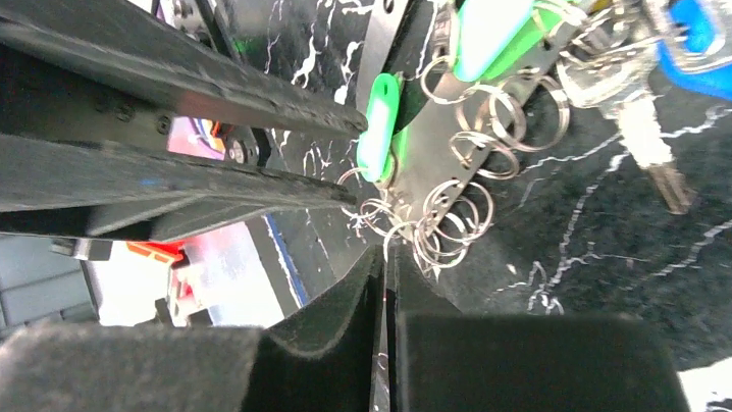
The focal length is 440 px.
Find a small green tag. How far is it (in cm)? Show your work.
Position in the image: (380, 126)
Edge pixels: (372, 181), (384, 74)
Size in the image = sqrt((384 - 372)^2 + (181 - 74)^2) = 108 px
True size ≈ 4.6 cm
Distance from the camera = focal length * true size / size in the image = 440 * 4.6 / 108 = 18.7 cm
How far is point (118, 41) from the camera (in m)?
0.100
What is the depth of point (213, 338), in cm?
3.3
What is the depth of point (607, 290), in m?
0.128
